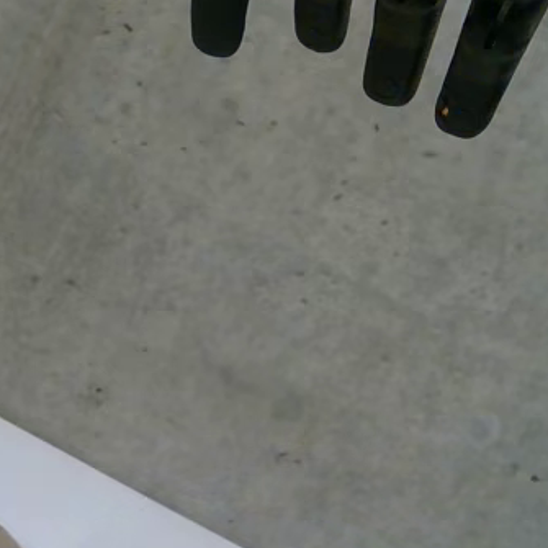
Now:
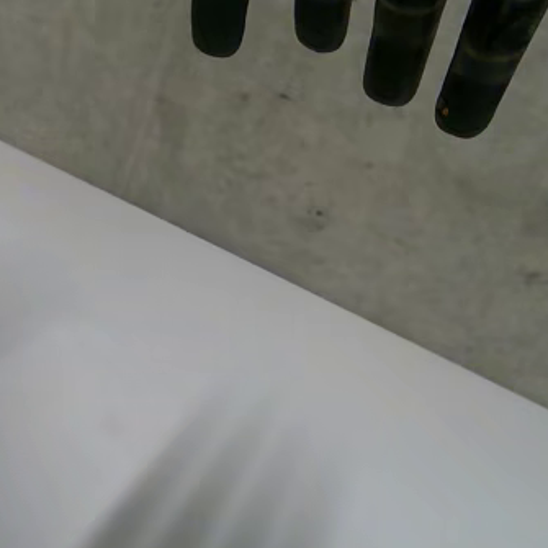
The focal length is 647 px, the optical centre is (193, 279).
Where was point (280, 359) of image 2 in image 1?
[47, 545]
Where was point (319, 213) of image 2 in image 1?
[99, 390]
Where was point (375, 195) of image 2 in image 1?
[149, 377]
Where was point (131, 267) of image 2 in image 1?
out of view
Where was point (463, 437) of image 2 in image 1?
out of view
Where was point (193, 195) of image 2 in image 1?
out of view
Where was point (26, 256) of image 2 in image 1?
out of view
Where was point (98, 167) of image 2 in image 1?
out of view
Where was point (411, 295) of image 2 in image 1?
[180, 470]
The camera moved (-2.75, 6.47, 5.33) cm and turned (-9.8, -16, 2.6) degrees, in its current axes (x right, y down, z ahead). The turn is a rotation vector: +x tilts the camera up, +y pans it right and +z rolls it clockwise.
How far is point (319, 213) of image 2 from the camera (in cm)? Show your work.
Same point in image 1: (99, 390)
Lens distortion: small
Without the rotation = (99, 390) rotated by (9.8, 16, -2.6) degrees = (284, 278)
Parallax in y = 278 − 213 = 65 px
Pixels from centre = 278 − 279 = -1 px
Depth = (focal length × move down − pixels from centre × move ahead) ÷ parallax = (647 × 6.47 − (-1) × 5.33) ÷ 65 = (4186.09 − (-5.33)) ÷ 65 = 4191.42 ÷ 65 = 64.5 cm
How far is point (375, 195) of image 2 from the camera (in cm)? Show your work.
Same point in image 1: (149, 377)
Lens distortion: small
Without the rotation = (149, 377) rotated by (9.8, 16, -2.6) degrees = (334, 264)
Parallax in y = 264 − 195 = 69 px
Pixels from centre = 264 − 279 = -15 px
Depth = (focal length × move down − pixels from centre × move ahead) ÷ parallax = (647 × 6.47 − (-15) × 5.33) ÷ 69 = (4186.09 − (-79.95)) ÷ 69 = 4266.04 ÷ 69 = 61.8 cm
